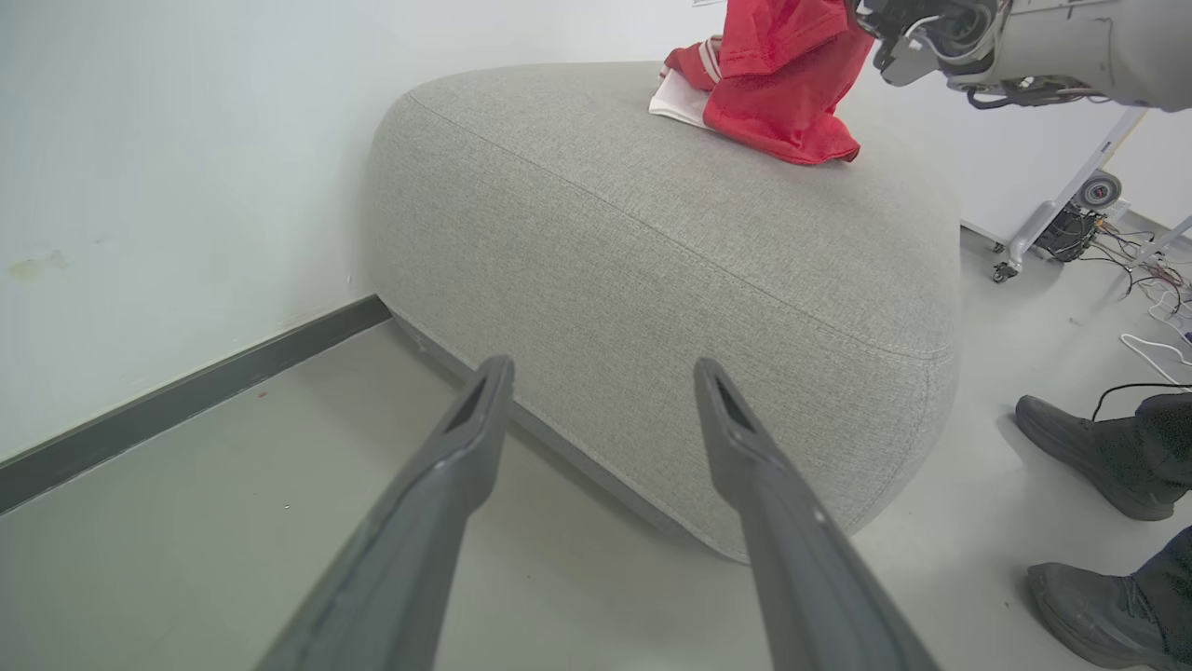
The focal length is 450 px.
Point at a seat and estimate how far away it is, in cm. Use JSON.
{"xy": [670, 223], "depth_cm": 33.4}
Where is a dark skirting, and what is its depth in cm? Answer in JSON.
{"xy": [187, 400], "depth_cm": 45.9}
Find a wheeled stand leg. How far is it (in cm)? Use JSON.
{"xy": [1028, 234], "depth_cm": 135.0}
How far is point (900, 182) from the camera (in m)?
0.46
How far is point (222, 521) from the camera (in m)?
0.41
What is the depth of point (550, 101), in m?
0.40
